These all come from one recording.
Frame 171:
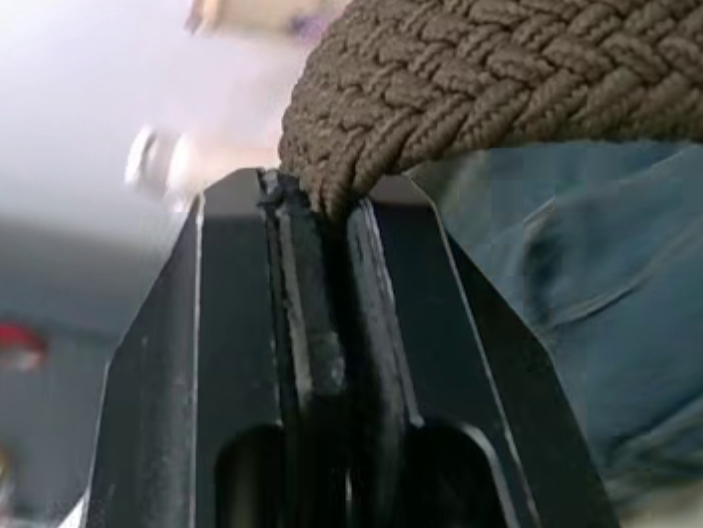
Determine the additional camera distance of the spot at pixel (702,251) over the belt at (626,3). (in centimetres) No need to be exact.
18 cm.
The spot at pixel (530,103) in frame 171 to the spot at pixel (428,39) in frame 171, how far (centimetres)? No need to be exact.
1 cm.
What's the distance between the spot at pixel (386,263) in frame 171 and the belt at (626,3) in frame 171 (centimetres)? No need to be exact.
3 cm.
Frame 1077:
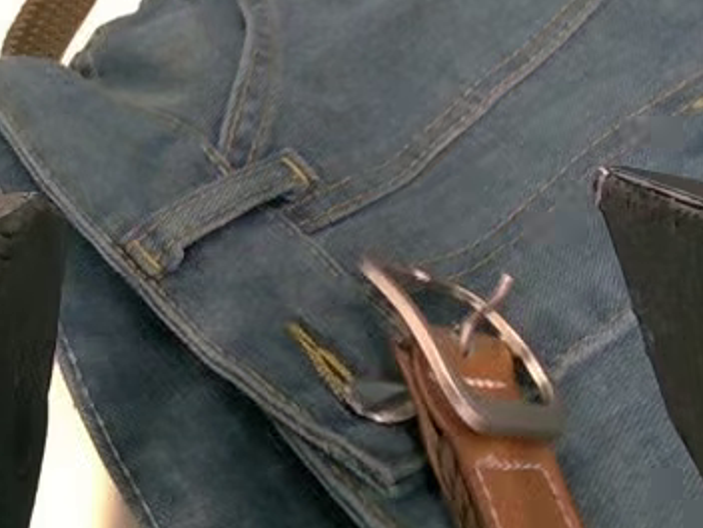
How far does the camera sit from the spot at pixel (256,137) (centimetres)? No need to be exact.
23 cm.
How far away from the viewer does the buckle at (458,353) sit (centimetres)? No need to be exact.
16 cm.
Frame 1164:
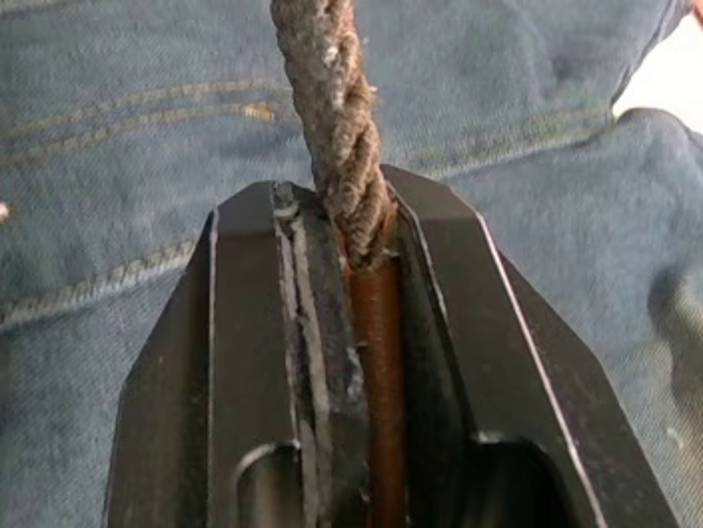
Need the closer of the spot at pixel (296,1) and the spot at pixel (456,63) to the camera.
The spot at pixel (296,1).
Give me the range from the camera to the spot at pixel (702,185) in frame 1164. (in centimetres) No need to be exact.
32 cm.
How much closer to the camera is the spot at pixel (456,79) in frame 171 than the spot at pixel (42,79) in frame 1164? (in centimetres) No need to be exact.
10 cm.
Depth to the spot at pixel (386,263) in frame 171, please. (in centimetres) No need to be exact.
7 cm.
